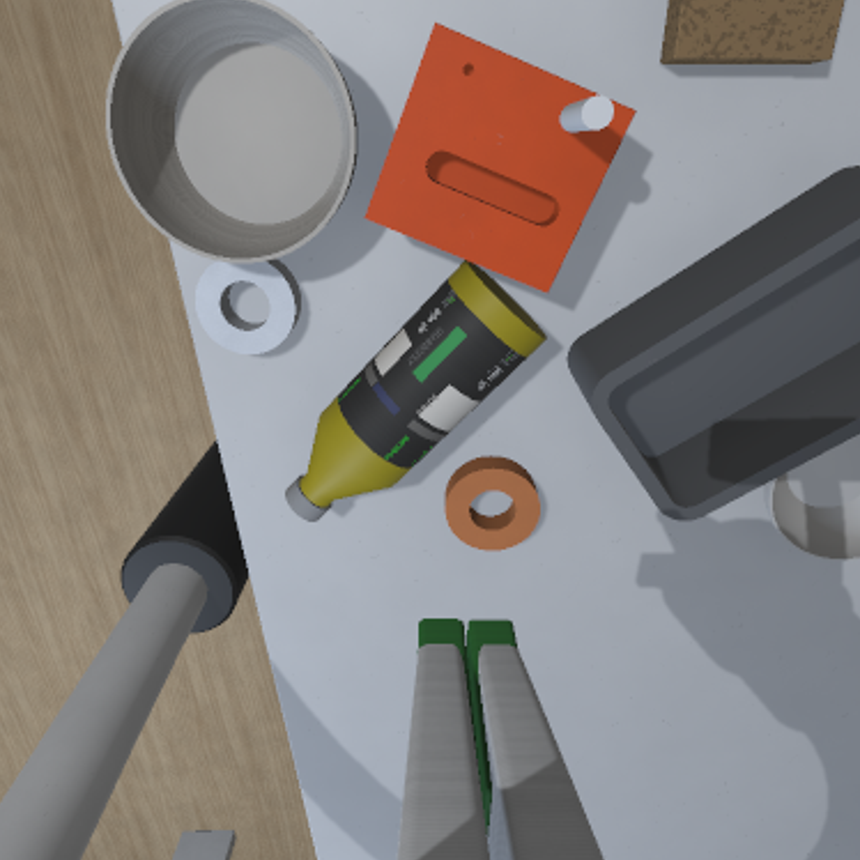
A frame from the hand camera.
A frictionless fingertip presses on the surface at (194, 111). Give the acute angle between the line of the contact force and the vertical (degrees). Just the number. 0
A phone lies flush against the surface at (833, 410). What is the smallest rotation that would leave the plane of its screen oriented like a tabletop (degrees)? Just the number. 90
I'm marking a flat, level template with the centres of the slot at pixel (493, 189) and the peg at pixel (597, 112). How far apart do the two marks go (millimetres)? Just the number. 50
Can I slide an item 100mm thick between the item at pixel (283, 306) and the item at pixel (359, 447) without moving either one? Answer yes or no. no
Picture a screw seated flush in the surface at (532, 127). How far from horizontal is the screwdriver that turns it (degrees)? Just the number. 90
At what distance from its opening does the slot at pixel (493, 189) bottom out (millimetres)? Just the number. 17
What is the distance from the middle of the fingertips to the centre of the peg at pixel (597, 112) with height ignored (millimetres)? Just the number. 105
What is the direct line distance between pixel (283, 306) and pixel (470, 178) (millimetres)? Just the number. 140
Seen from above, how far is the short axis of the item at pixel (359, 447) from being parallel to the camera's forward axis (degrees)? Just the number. 47
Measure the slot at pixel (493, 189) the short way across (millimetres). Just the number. 16
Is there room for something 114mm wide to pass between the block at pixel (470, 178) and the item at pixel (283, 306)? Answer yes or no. no
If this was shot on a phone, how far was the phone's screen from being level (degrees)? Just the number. 24
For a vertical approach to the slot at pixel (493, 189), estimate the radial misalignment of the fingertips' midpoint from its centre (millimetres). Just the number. 59
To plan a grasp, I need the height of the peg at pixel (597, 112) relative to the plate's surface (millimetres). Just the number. 52
